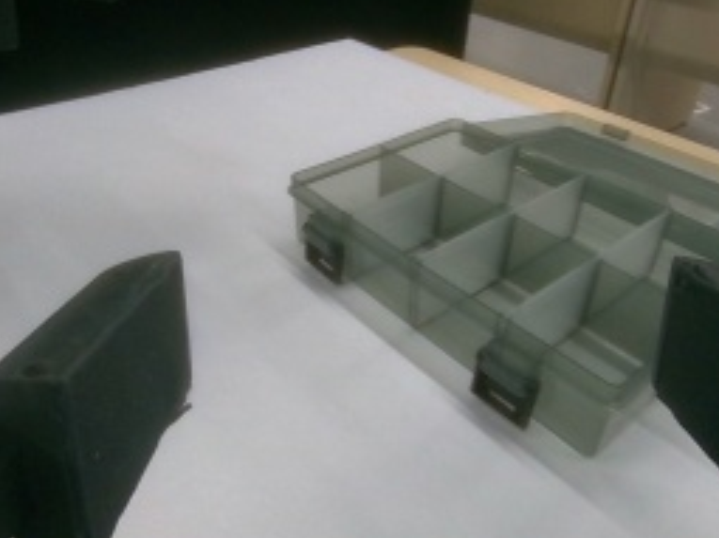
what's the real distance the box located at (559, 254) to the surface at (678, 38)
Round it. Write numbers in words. one hundred forty-eight centimetres
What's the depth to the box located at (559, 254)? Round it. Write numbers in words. twenty-eight centimetres
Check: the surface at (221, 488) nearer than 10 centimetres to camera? no
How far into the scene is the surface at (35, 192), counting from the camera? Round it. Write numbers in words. thirty-nine centimetres
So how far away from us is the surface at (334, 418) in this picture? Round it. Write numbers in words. twenty-five centimetres
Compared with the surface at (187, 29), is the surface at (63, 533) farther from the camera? no
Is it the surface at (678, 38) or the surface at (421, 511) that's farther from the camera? the surface at (678, 38)
